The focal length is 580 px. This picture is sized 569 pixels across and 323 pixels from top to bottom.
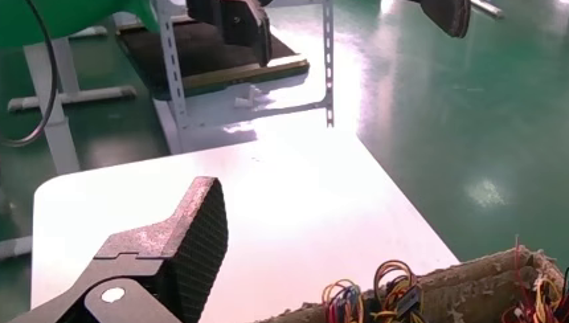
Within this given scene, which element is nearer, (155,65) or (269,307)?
(269,307)

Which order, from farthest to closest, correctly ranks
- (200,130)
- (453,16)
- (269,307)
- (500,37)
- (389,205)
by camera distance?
(500,37), (200,130), (389,205), (269,307), (453,16)

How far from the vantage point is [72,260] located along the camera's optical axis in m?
0.89

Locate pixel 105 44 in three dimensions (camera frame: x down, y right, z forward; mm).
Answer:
(-594, -891, 3097)

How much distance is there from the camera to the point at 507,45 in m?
3.18

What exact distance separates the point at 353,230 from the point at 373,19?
111.81 inches

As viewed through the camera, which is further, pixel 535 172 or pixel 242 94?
pixel 535 172

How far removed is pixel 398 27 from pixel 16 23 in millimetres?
2462

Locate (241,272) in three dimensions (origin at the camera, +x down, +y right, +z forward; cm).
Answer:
(15.8, -5.8, 84.5)

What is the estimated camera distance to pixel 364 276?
82.4 centimetres

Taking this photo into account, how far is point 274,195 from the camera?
0.99 meters

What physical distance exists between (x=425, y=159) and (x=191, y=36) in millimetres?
997

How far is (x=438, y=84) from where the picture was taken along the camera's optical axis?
2.80m

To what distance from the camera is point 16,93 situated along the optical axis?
2689 mm

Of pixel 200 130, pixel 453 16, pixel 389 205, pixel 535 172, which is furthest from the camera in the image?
pixel 535 172

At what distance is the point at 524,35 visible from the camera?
329.7cm

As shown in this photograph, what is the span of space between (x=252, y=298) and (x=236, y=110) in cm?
102.3

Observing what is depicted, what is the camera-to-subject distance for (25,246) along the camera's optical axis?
1829 millimetres

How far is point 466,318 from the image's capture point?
46.0 centimetres

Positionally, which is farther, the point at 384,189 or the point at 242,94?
the point at 242,94

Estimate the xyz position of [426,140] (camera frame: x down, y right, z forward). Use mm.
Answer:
(-86, 599, 2369)

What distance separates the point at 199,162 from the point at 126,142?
1325 millimetres

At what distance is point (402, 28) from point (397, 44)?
0.829 ft
